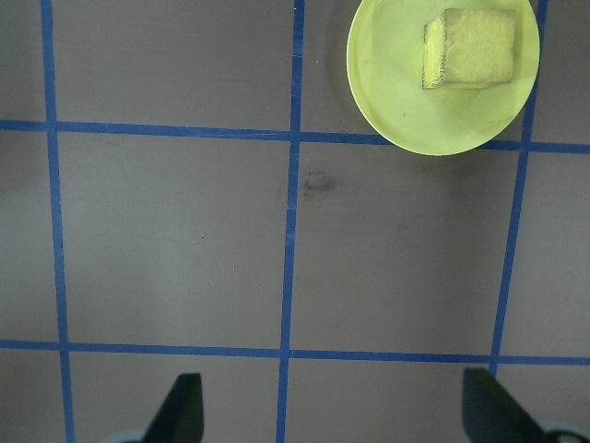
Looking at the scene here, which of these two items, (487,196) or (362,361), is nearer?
(487,196)

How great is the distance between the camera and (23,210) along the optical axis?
1.448 feet

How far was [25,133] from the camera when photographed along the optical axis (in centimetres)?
42.6

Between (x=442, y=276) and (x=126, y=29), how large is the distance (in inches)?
16.12

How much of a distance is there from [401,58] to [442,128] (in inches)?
3.17

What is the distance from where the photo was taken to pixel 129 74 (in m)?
0.418

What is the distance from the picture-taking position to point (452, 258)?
1.517ft

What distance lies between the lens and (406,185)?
44.6 centimetres

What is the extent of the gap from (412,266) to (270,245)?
0.510 feet

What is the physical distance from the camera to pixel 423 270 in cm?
46.4

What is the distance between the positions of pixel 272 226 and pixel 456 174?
0.657 feet

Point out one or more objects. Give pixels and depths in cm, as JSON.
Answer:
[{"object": "yellow plate", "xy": [396, 93], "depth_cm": 42.5}]

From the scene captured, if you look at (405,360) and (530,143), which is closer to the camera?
(530,143)

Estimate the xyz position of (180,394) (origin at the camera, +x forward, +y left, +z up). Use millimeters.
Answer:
(128, 36, -52)

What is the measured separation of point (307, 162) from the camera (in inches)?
17.28

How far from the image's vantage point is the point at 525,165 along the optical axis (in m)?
0.445

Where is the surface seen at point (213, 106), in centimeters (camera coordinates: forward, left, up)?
(42.6, 8.5, 11.4)

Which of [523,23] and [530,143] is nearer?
[523,23]
